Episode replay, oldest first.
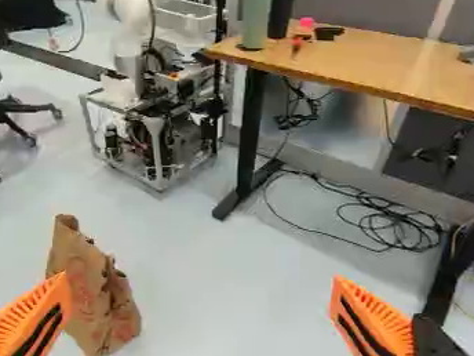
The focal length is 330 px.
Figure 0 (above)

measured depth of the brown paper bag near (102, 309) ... 83.9 cm
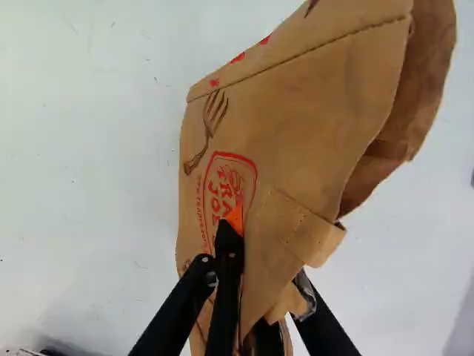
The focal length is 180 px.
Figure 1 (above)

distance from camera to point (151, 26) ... 29.3 cm
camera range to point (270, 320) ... 8.9 cm
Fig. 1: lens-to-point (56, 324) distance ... 42.1 cm
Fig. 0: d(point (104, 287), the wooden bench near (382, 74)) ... 94.9 cm
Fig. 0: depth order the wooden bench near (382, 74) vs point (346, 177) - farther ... point (346, 177)
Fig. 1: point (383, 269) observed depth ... 47.8 cm
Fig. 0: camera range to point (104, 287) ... 80.9 cm
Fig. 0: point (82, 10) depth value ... 489.4 cm
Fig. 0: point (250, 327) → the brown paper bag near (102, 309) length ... 48.4 cm
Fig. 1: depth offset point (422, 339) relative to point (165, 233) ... 19.2 cm
